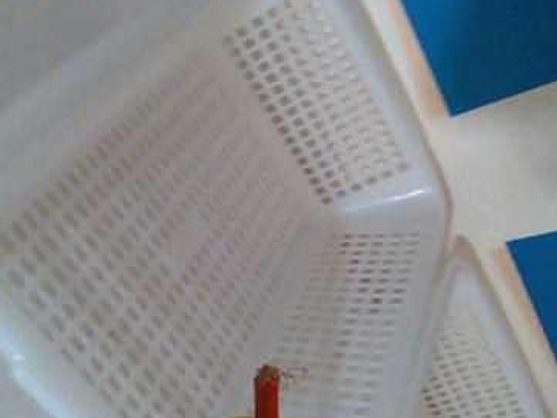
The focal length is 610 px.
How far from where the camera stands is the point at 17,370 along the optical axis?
18.8cm

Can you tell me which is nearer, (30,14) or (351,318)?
(30,14)

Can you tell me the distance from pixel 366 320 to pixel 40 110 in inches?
10.77

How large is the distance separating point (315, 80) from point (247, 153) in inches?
3.03

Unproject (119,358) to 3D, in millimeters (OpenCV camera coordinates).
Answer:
(-89, 83, 333)

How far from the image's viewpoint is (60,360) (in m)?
0.198

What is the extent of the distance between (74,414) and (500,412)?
0.481 metres

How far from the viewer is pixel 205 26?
0.440 meters

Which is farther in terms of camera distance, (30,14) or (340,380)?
(340,380)

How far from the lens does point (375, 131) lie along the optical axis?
0.480 m

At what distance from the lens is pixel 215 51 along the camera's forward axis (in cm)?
45.7

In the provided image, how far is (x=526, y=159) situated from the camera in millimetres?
488

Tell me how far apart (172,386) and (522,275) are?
1.114 ft

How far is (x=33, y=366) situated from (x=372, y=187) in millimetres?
357

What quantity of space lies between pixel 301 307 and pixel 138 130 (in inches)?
6.87

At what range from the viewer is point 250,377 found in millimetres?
406

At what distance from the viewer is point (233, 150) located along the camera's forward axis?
0.457 metres

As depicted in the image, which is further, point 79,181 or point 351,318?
point 351,318

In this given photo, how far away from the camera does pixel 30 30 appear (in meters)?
0.345

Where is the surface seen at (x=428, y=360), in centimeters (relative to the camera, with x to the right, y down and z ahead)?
(10.1, 10.2, 40.9)

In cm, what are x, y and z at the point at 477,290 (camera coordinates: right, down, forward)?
(16.8, 6.9, 51.6)

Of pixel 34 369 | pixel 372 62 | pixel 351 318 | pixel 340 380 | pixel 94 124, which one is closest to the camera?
pixel 34 369

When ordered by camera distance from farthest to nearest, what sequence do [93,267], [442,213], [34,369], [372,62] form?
[442,213] > [372,62] > [93,267] > [34,369]
